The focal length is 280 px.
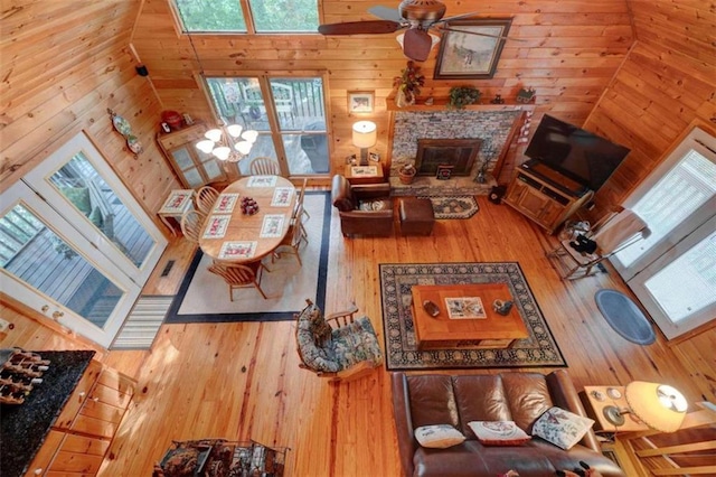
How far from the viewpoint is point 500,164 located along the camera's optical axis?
5.21 meters

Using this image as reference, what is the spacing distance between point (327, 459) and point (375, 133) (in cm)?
423

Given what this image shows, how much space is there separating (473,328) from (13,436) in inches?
154

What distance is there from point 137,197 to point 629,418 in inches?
245

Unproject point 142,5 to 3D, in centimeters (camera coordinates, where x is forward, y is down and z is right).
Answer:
(354, -292, -270)

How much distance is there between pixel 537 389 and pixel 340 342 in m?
1.98

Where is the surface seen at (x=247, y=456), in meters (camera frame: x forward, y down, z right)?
(2.33, 1.80, -0.91)

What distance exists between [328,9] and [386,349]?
4333 millimetres

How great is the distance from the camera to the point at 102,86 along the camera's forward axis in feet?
11.5

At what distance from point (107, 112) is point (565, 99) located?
6.53m

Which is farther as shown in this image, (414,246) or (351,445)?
(414,246)

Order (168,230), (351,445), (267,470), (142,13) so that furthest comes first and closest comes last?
(168,230) → (142,13) → (351,445) → (267,470)

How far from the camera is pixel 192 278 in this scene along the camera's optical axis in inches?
166

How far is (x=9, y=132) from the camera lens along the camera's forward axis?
255 cm

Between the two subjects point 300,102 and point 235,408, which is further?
point 300,102

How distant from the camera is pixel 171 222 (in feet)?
15.2

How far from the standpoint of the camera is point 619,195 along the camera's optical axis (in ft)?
13.7

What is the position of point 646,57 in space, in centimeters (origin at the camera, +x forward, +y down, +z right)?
(373, -238, 380)

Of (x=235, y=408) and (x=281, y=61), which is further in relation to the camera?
(x=281, y=61)

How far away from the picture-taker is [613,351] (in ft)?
11.3

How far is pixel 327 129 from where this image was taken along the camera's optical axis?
485 cm

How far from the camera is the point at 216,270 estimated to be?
3455 millimetres

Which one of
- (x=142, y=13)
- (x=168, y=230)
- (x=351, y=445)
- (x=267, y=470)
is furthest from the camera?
(x=168, y=230)
